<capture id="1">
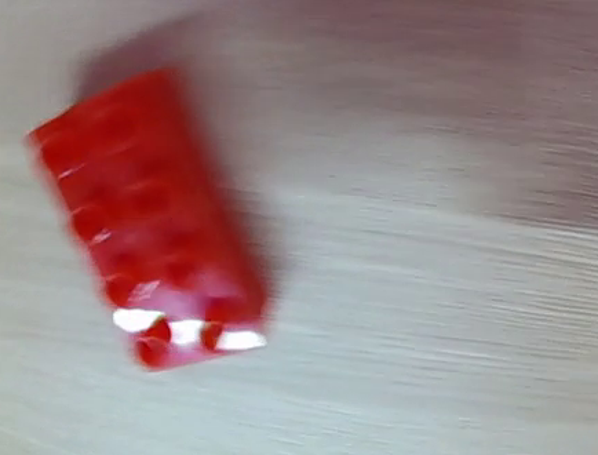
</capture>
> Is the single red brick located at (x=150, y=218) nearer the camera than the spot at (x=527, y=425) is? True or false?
true
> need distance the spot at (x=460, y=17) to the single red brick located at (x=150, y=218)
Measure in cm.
8
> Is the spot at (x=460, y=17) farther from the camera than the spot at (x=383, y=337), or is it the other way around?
spot at (x=383, y=337)
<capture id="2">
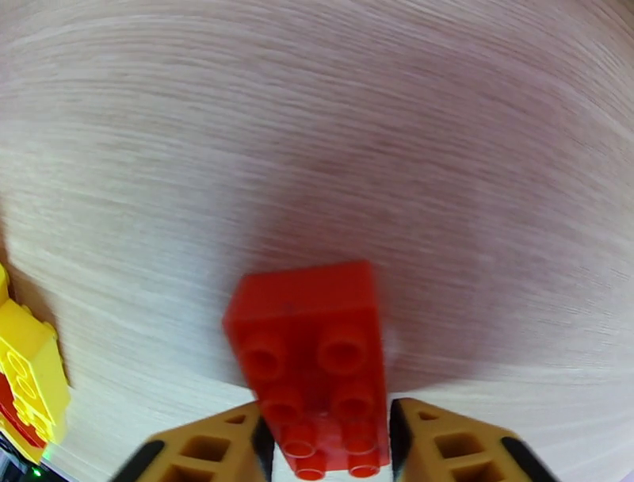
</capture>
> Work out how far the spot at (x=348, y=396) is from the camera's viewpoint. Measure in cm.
7
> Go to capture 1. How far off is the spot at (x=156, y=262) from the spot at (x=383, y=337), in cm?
6
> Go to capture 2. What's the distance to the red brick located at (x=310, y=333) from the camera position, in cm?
6
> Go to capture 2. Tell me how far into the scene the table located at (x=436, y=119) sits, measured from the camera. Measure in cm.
6
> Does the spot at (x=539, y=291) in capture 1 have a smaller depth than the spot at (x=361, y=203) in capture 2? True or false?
false
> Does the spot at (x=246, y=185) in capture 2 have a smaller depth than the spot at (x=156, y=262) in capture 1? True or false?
true
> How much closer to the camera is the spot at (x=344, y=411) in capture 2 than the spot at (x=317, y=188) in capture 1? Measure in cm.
6
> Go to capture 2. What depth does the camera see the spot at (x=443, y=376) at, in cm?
9
